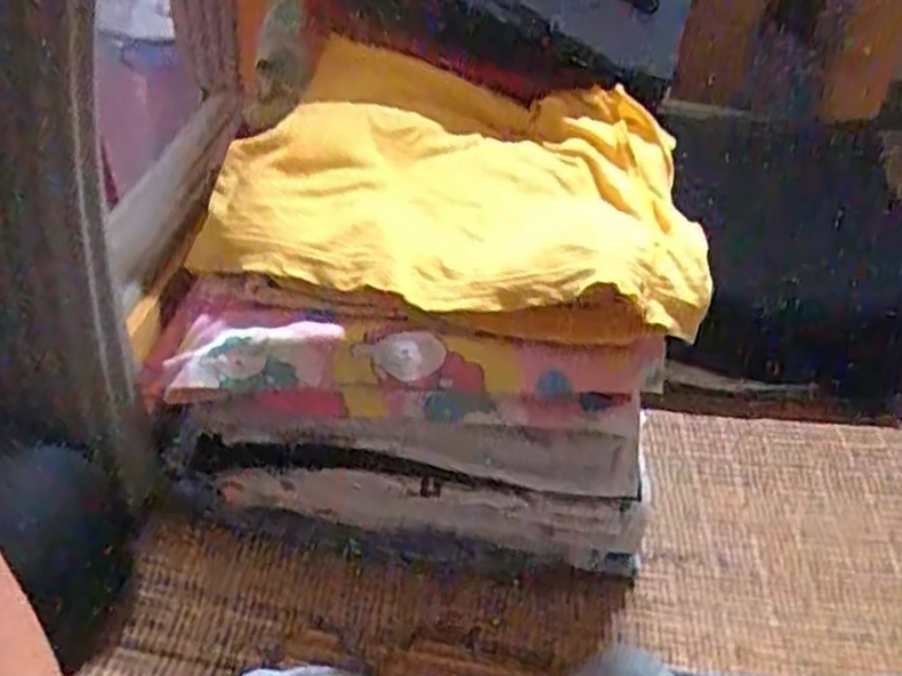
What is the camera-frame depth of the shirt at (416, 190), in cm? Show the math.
Opposite edges: (209, 196), (712, 282)
Real span parallel to the image plane ≈ 28.7 cm
Apparent span = sqrt((712 - 209)^2 + (282 - 196)^2) = 510 px
Focal length ≈ 890 px
Depth = focal length * real span / apparent span = 890 * 28.7 / 510 = 50.1 cm
